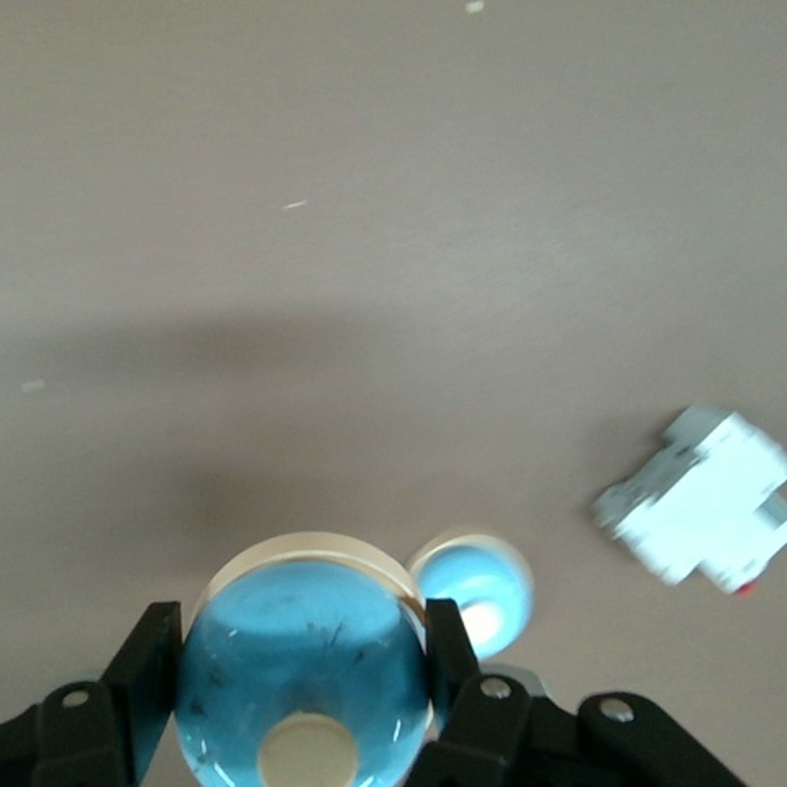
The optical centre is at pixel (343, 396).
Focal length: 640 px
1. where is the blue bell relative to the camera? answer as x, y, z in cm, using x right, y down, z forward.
[6.4, 9.6, 31.0]
